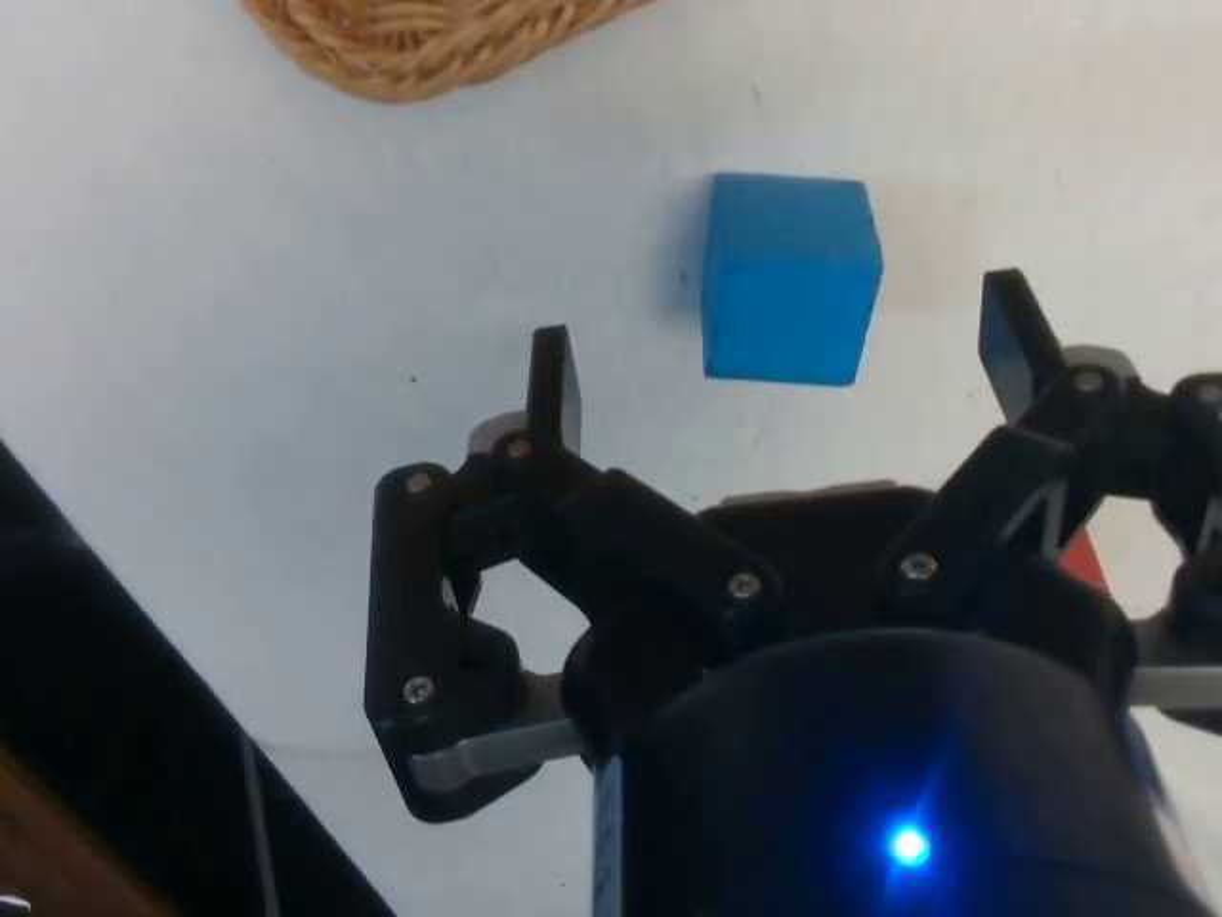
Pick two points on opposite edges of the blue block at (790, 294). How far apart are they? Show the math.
Physical size ≈ 6.6 cm
Edges: (784, 381), (798, 179)
Apparent size = √((798 − 784)² + (381 − 179)²) = 202 px
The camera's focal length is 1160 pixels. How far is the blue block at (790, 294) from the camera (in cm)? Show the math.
Depth = focal length × physical size / apparent size = 1160 × 6.6 / 202 = 37.9 cm
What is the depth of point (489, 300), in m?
0.42
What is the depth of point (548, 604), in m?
0.54
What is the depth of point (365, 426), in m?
0.47
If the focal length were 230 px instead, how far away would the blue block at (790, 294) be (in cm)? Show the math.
Depth = focal length × physical size / apparent size = 230 × 6.6 / 202 = 7.5 cm
